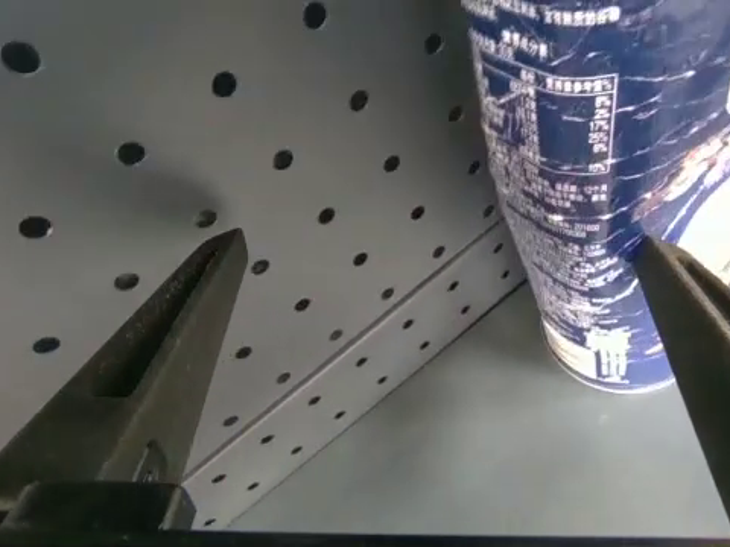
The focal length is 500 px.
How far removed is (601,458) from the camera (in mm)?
194

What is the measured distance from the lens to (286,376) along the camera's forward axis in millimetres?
190

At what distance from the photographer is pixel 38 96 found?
0.312 ft

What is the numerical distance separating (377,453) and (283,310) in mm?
99

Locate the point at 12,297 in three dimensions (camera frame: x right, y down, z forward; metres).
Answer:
(-0.079, 0.005, 0.116)

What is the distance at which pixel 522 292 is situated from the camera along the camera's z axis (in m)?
0.243

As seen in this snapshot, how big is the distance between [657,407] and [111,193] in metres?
0.208

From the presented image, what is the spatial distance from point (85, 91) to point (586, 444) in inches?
8.11

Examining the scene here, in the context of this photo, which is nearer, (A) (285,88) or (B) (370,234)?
(A) (285,88)

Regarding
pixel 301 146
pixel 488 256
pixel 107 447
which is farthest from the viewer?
pixel 488 256

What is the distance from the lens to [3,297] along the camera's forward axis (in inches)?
4.53

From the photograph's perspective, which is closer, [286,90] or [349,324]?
[286,90]

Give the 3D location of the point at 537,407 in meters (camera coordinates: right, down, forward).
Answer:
(0.076, 0.059, 0.213)

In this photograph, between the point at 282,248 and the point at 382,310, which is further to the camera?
the point at 382,310

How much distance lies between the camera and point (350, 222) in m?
0.157

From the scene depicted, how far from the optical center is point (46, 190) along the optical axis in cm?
10.6

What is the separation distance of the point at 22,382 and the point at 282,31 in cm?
10.8

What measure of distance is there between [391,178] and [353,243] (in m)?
0.025

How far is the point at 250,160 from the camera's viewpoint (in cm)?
12.6

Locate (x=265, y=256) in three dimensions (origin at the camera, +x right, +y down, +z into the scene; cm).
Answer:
(-2.9, -0.5, 14.8)

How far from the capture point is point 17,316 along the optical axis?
12.0cm

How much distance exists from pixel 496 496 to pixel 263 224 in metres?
0.147

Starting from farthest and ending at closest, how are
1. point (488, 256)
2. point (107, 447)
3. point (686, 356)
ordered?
point (488, 256) > point (686, 356) > point (107, 447)
